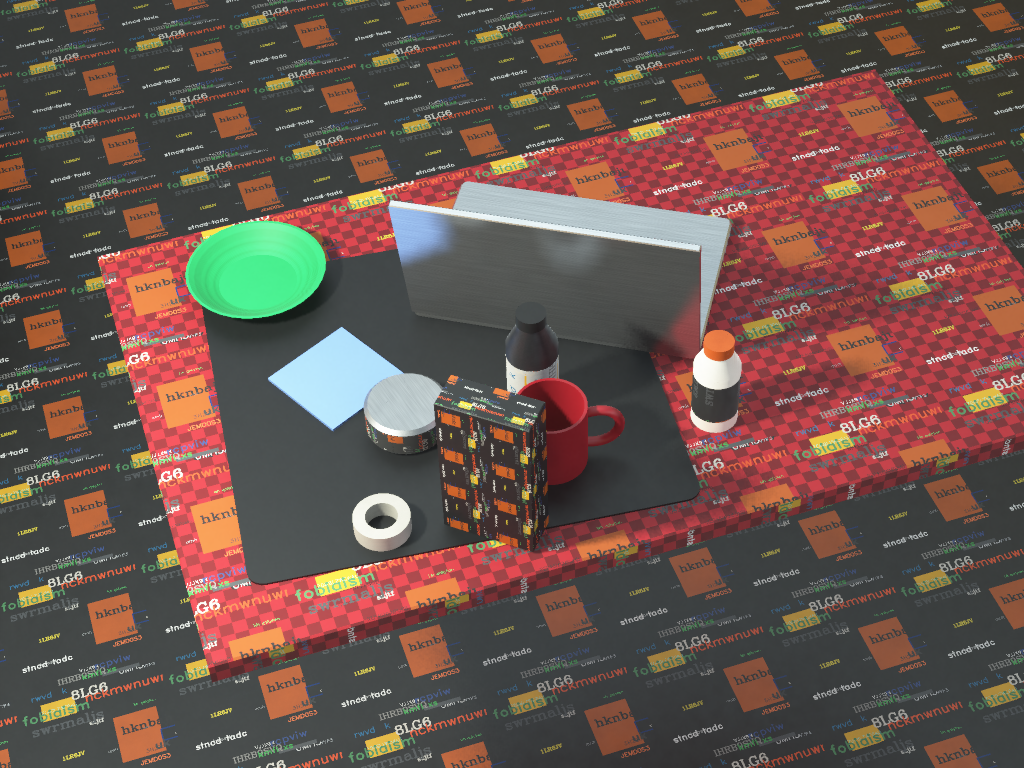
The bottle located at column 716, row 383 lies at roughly one hundred eighty-eight centimetres from the camera.
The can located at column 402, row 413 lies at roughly one hundred ninety-one centimetres from the camera.
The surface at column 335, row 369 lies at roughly two hundred centimetres from the camera.
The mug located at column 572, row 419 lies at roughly one hundred ninety-one centimetres from the camera.
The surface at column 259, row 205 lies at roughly three hundred twenty-eight centimetres from the camera.
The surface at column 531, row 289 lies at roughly one hundred ninety-five centimetres from the camera.
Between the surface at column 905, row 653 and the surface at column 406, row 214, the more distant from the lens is the surface at column 905, row 653.
